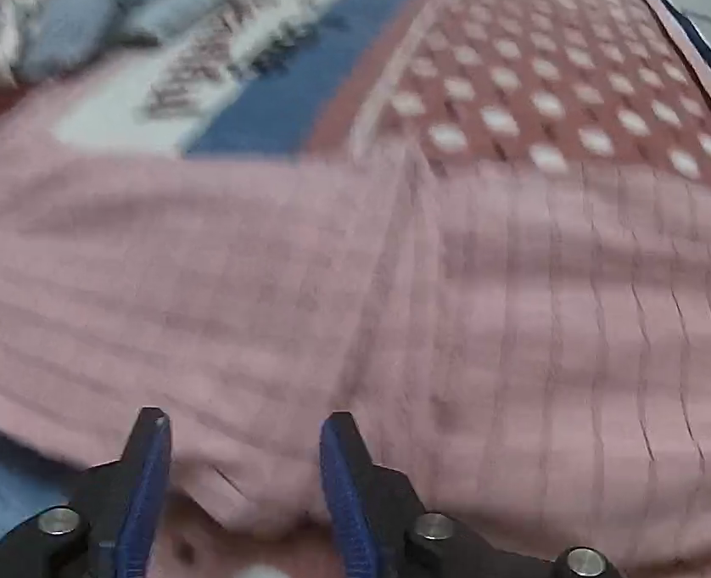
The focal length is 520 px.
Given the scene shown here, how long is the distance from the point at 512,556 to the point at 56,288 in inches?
7.85

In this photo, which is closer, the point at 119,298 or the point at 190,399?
the point at 190,399

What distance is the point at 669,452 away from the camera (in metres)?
0.124

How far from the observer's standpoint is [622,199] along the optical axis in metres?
0.193

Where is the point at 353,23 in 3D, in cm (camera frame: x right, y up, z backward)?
(0.8, 24.0, -43.5)

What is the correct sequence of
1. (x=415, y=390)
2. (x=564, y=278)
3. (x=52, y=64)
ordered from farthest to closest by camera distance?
1. (x=52, y=64)
2. (x=564, y=278)
3. (x=415, y=390)

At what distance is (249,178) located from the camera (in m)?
0.211

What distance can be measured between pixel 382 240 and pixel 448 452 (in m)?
0.076

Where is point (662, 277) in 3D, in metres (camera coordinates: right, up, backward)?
(0.113, 0.004, -0.167)

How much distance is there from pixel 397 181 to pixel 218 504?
133 millimetres

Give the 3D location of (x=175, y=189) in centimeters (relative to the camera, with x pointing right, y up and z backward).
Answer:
(-7.6, 4.3, -21.0)

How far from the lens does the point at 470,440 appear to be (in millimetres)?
138

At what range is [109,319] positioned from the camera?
0.597 feet

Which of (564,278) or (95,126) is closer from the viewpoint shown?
(564,278)

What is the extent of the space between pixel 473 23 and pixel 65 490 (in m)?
0.457

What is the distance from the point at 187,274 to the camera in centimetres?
18.6

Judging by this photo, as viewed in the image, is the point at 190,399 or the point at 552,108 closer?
the point at 190,399

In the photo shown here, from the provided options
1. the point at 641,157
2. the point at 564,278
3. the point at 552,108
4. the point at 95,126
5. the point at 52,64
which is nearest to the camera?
the point at 564,278

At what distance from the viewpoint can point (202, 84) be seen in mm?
370

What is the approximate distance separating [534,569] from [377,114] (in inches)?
10.93

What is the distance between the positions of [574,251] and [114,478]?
16.2cm

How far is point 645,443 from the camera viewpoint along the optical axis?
128 mm

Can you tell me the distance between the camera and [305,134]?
29.8 cm
